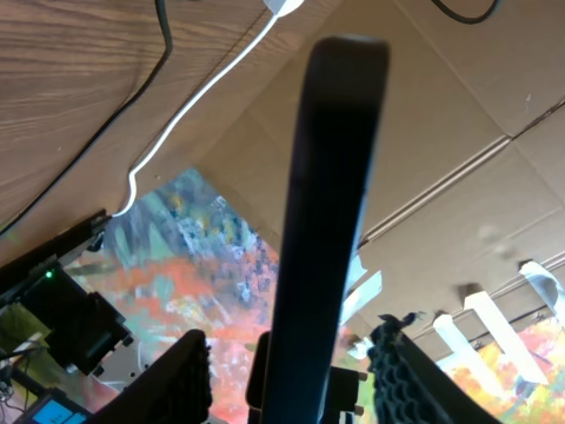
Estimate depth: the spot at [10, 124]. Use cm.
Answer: 24.5 cm.
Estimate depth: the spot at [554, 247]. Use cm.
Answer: 87.5 cm.
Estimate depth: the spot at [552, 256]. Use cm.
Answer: 88.4 cm.
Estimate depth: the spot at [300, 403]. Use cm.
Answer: 7.7 cm.
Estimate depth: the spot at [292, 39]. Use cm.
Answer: 68.5 cm.
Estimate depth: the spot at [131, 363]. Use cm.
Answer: 46.8 cm.
